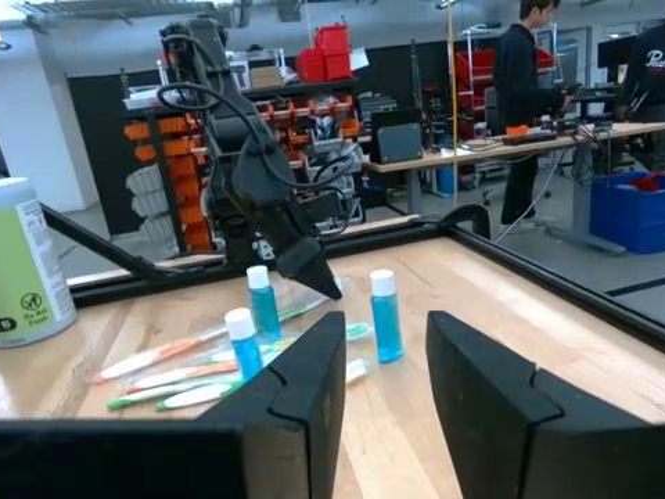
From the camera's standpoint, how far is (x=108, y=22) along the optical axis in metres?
4.71

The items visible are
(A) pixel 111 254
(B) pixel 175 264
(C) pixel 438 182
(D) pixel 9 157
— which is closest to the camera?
(A) pixel 111 254

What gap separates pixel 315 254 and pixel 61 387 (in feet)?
1.01

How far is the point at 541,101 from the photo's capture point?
272.8 centimetres

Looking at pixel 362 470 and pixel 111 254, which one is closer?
pixel 362 470

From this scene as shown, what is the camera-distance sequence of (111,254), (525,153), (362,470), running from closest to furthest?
1. (362,470)
2. (111,254)
3. (525,153)

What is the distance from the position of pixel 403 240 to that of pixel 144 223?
2298 millimetres

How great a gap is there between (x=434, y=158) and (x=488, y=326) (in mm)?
1926

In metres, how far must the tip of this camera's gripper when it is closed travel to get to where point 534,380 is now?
0.04

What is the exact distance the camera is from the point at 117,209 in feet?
12.94

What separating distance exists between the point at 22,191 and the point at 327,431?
649 mm

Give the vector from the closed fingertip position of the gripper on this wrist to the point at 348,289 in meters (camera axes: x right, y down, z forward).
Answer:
(0.010, 0.036, 0.520)

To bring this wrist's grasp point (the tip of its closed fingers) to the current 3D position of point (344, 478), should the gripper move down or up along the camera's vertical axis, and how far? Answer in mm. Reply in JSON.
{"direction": "down", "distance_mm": 140}

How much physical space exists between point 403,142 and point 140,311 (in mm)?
1893

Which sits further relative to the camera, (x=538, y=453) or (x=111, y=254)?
(x=111, y=254)

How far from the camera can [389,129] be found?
2.28 m

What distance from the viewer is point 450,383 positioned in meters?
0.09

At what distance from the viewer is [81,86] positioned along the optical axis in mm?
3687

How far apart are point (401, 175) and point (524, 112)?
0.88 meters

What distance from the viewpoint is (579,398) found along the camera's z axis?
0.202 ft

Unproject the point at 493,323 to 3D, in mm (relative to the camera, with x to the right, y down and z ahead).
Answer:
(176, 81, 482)

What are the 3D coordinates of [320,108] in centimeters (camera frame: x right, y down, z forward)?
(-5.7, -69.5, 221.4)

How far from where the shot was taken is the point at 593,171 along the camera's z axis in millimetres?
2767

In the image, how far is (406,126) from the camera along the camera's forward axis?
229.4 centimetres

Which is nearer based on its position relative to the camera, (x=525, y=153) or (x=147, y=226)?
(x=525, y=153)

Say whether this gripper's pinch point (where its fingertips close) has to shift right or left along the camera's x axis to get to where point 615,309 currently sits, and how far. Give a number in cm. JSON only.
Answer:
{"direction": "right", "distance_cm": 28.1}

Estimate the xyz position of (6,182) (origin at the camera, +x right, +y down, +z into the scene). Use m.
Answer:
(-0.412, -0.085, 0.570)
